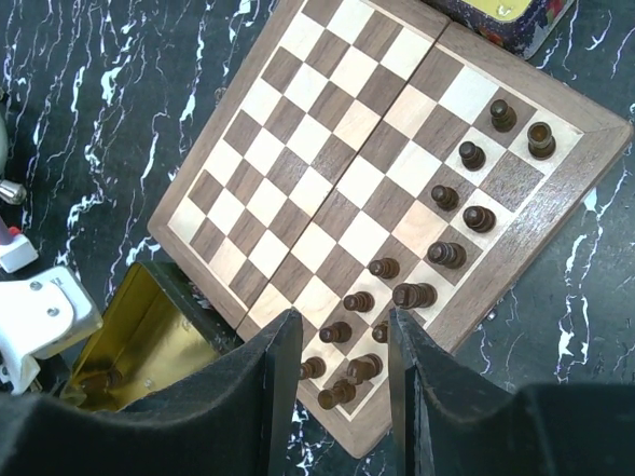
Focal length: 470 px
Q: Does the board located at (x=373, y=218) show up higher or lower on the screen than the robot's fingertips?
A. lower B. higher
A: B.
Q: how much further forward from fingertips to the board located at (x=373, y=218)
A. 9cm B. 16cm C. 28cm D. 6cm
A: B.
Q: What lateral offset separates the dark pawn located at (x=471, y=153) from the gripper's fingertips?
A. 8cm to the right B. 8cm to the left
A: A.
